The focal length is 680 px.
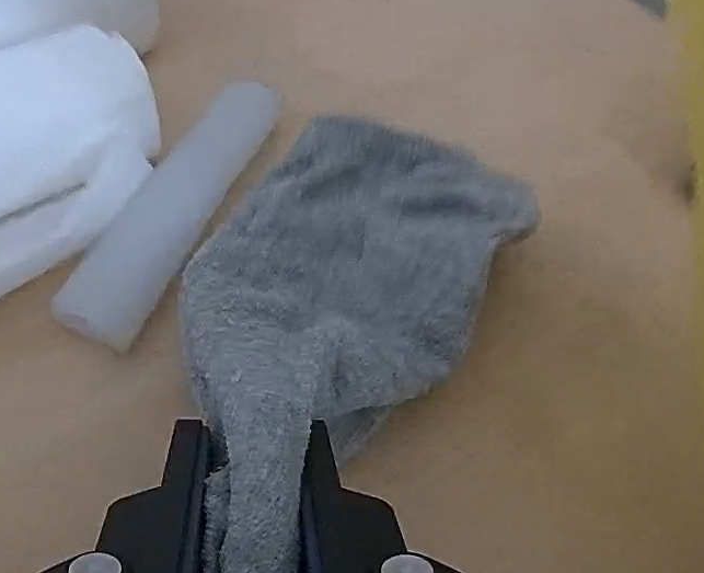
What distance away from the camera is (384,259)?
0.498ft

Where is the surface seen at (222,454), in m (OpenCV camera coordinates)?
(-0.021, 0.028, 0.107)

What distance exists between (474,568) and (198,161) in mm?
131

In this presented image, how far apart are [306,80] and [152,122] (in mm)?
78

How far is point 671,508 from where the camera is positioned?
150mm

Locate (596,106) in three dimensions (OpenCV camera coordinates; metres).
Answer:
(0.104, -0.073, 0.264)

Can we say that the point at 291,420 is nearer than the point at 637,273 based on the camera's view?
Yes

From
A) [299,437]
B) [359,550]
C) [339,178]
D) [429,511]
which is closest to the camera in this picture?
[359,550]

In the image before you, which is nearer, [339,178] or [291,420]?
[291,420]

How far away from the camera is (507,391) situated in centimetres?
16.6

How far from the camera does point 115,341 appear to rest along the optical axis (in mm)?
151

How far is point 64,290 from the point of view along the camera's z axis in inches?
6.08

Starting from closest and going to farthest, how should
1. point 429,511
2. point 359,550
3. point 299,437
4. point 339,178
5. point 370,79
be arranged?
point 359,550 < point 299,437 < point 429,511 < point 339,178 < point 370,79

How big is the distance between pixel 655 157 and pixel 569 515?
16.1 centimetres

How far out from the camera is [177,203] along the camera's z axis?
17.8 centimetres

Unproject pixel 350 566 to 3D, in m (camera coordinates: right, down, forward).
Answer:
(0.001, 0.036, 0.082)

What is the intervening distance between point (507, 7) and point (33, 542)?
31.0 cm

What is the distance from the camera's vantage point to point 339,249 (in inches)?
6.06

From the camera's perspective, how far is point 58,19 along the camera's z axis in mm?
199

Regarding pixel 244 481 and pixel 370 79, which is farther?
pixel 370 79

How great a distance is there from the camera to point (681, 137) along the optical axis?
10.31 inches

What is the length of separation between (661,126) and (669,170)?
3.2 cm

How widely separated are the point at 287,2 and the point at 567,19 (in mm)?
147
